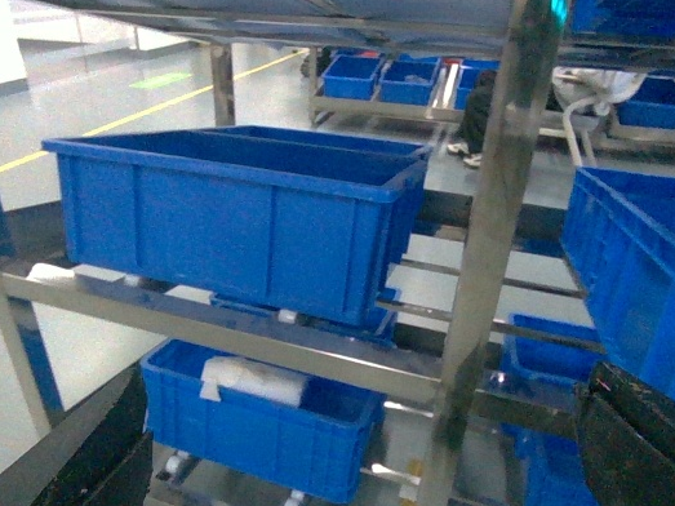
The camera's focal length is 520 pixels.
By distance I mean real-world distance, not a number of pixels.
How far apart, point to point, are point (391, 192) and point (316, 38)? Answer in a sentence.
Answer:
Between point (391, 192) and point (316, 38), the distance is 19.0in.
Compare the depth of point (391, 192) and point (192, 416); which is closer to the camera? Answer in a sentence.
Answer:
Between point (391, 192) and point (192, 416), the lens is nearest to point (391, 192).
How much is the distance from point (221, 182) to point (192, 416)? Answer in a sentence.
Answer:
A straight line from point (221, 182) to point (192, 416) would be 19.2in long.
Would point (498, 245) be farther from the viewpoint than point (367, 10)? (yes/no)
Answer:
no
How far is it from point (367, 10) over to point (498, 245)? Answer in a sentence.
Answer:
Point (367, 10) and point (498, 245) are 12.8in apart.
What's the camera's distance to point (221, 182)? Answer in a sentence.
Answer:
Point (221, 182) lies at roughly 24.5in from the camera.
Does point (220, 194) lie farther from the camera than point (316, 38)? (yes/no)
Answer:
no
